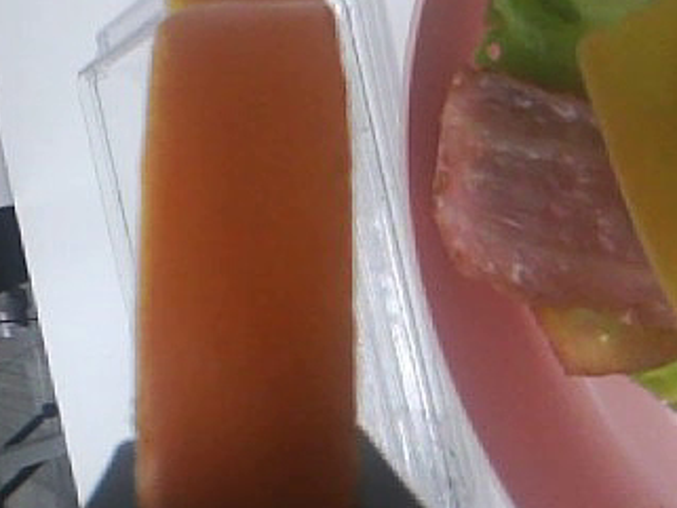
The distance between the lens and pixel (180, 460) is 3 inches.
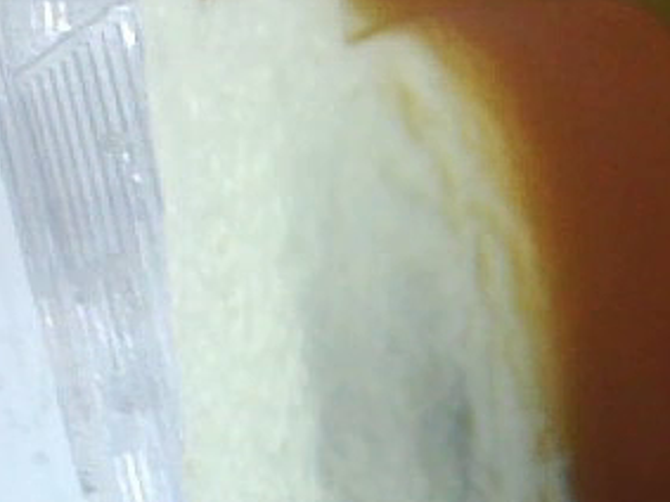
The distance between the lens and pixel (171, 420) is 14 inches.
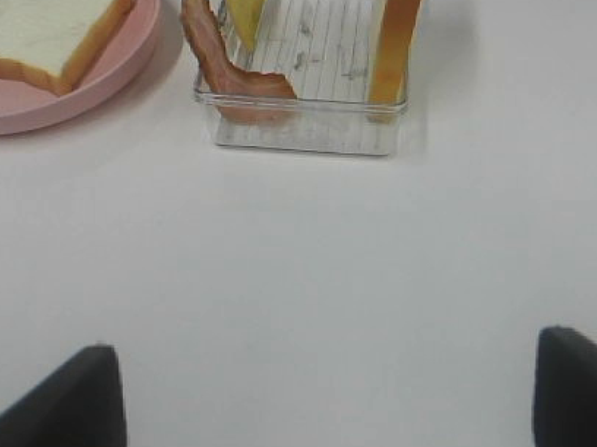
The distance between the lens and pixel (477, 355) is 15 inches.
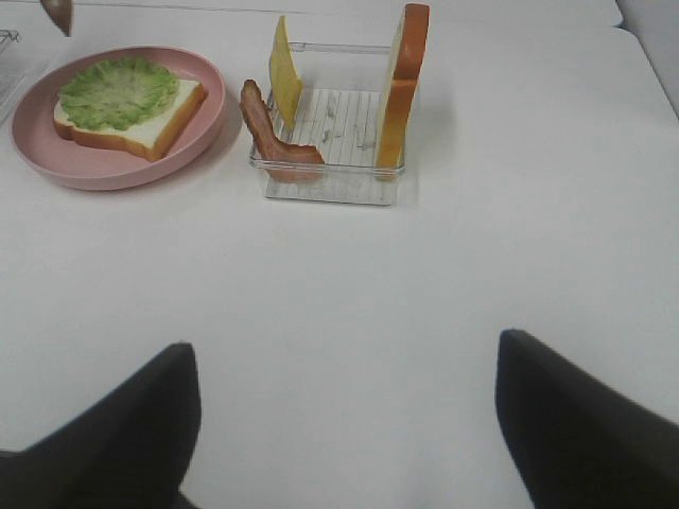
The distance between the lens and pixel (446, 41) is 25 inches.
